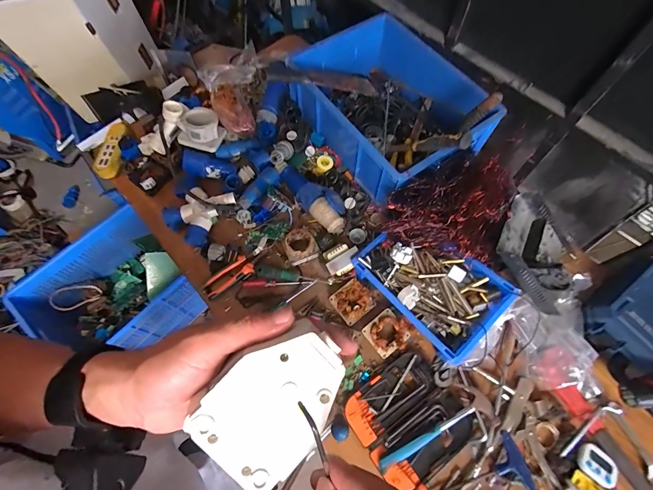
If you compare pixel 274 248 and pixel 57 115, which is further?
pixel 57 115

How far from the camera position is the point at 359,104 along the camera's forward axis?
94.8 centimetres

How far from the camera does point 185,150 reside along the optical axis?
2.944 ft

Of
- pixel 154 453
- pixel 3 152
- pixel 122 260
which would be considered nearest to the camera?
pixel 154 453

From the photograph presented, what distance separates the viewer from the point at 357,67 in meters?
1.04

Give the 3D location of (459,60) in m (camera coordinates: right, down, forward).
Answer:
(0.371, -0.514, 0.908)

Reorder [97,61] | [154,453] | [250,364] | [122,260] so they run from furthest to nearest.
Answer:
[122,260]
[97,61]
[154,453]
[250,364]

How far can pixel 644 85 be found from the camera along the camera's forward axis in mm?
693

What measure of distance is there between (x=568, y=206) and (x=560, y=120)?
57.1 cm

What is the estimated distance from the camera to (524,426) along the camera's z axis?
67.7 cm

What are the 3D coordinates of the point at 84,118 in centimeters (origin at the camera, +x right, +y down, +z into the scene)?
(-108.9, -57.2, 146.6)

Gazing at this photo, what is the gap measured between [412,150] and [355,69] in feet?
1.35

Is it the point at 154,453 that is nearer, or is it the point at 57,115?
the point at 154,453

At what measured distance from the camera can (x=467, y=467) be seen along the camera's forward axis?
667mm

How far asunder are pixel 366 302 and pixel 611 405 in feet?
1.83

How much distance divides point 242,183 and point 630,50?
2.901 ft

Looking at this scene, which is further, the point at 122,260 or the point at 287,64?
the point at 122,260

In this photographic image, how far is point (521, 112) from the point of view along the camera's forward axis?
960 mm

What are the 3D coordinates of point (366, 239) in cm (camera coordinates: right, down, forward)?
(10.5, -1.5, 85.2)

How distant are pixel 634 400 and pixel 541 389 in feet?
0.50

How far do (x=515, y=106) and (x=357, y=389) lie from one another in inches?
35.60

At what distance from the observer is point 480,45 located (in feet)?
2.79

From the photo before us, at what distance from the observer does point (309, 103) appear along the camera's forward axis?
3.390ft
